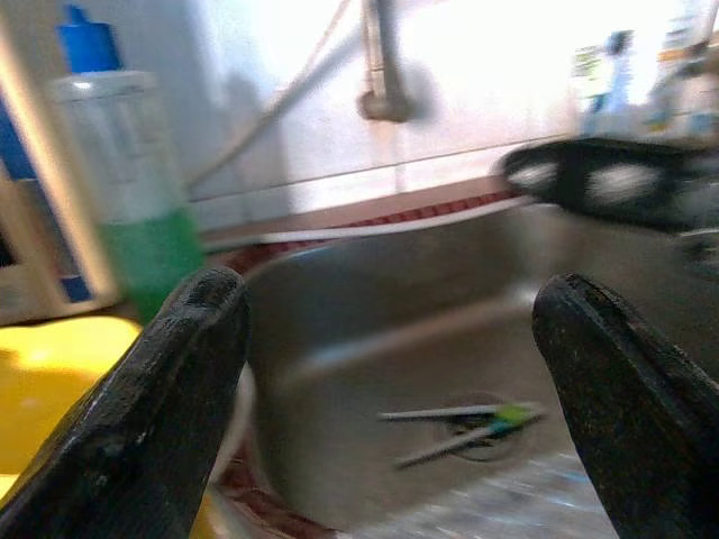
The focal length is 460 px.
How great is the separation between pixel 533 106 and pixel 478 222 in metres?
0.196

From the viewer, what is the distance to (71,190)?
0.286m

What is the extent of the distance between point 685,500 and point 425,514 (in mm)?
121

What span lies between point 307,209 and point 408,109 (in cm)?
16.1

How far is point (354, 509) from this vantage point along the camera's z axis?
360 millimetres

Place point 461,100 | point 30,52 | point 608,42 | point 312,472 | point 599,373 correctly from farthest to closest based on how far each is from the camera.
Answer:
point 461,100 → point 608,42 → point 312,472 → point 30,52 → point 599,373

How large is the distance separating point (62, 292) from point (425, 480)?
1.029 feet

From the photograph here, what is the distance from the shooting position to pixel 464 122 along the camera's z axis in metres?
0.552

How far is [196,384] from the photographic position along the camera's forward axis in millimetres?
71

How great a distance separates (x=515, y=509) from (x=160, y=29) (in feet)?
1.533

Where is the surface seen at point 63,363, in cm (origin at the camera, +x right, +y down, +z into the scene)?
(-15.3, 4.8, 22.9)

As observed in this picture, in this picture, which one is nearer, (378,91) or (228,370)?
(228,370)

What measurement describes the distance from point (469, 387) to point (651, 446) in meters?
0.425

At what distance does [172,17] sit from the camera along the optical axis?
417 mm

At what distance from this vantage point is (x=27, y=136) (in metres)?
0.267

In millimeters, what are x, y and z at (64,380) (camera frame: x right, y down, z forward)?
(-151, 56, 229)

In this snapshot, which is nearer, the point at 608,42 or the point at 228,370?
the point at 228,370

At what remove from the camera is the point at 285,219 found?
1.676ft

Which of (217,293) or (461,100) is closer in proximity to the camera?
(217,293)

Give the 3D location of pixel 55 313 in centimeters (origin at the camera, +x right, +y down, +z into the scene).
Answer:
(-21.2, 3.1, 31.1)

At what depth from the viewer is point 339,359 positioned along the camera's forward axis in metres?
0.499

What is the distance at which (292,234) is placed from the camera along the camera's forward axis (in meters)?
0.449

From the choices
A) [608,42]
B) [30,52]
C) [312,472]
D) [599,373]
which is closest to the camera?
[599,373]
